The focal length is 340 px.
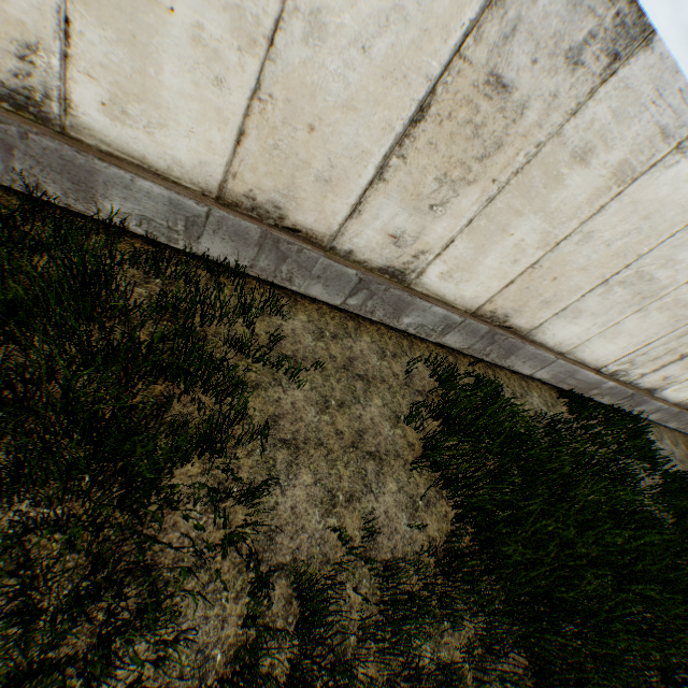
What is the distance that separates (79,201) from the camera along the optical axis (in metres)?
3.22

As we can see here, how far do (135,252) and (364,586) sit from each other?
3627mm

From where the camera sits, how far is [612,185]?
11.9 ft

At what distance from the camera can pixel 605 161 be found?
343 centimetres

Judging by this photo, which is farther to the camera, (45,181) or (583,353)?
(583,353)

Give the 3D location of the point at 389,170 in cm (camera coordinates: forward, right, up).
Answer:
(330, 44, 166)

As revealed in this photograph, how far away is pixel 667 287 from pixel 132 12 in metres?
6.84

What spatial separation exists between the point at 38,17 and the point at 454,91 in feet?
9.83

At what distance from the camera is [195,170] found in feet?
10.3

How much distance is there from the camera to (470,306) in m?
4.95

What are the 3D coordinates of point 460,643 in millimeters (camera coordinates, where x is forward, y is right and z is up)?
(2895, 981, -2519)

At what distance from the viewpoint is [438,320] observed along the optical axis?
16.6 ft

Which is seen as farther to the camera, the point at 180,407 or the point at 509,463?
the point at 509,463

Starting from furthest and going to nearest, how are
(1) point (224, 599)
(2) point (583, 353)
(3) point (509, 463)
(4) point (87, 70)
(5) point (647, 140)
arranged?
(2) point (583, 353) > (3) point (509, 463) > (5) point (647, 140) > (4) point (87, 70) > (1) point (224, 599)

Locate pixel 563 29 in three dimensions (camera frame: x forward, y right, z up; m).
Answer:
(2.59, 1.65, 2.37)

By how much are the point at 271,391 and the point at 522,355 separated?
15.2ft

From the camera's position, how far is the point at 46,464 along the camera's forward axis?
208 cm

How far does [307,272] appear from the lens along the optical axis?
4133mm

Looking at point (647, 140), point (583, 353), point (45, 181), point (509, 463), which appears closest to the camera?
point (45, 181)

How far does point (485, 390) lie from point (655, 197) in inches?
118

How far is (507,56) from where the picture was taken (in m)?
2.69

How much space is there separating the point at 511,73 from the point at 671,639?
21.8ft
